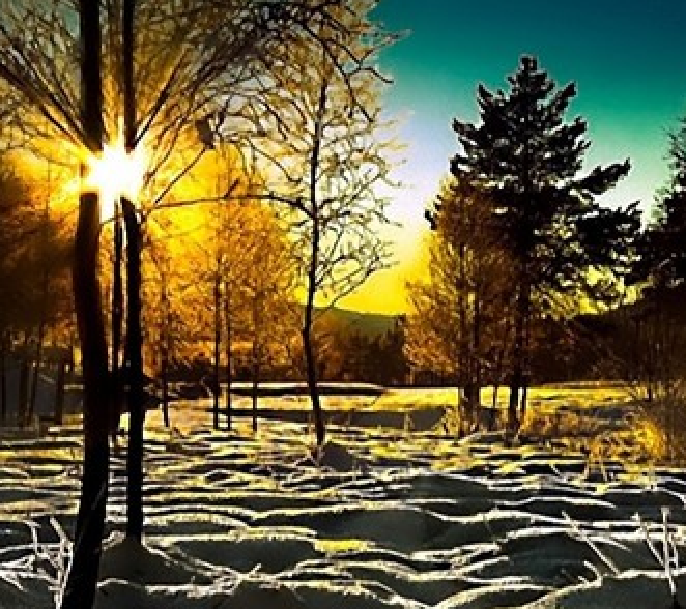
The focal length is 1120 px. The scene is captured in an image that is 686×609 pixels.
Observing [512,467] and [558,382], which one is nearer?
[512,467]

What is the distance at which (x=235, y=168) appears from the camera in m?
16.6

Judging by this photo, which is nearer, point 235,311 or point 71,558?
point 71,558

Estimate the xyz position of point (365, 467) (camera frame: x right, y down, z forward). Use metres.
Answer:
(0.23, 1.70, 12.06)

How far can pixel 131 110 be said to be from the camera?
482 cm

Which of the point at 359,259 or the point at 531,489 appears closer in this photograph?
the point at 531,489

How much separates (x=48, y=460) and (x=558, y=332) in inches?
710

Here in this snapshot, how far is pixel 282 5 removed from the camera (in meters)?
4.33

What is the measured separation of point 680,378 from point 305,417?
16.3 m

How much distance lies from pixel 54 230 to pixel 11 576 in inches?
614

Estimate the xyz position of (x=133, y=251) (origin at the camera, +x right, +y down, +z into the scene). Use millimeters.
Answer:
(-936, -240, 4990)

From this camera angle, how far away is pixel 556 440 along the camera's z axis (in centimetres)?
1722

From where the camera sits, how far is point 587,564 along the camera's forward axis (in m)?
5.35

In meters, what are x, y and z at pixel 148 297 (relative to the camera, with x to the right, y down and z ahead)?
(-2.80, -0.12, 16.07)

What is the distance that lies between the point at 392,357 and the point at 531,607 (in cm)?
5002

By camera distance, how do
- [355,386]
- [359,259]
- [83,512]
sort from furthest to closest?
[355,386] → [359,259] → [83,512]

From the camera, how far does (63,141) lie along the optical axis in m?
5.25

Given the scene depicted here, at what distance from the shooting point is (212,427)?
69.8 ft

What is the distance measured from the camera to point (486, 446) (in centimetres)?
1581

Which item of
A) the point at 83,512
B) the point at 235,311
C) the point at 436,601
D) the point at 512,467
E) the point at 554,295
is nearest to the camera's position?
the point at 83,512

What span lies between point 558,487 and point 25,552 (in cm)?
433

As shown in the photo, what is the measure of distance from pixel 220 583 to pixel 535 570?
5.18 ft

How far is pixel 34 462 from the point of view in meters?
14.1
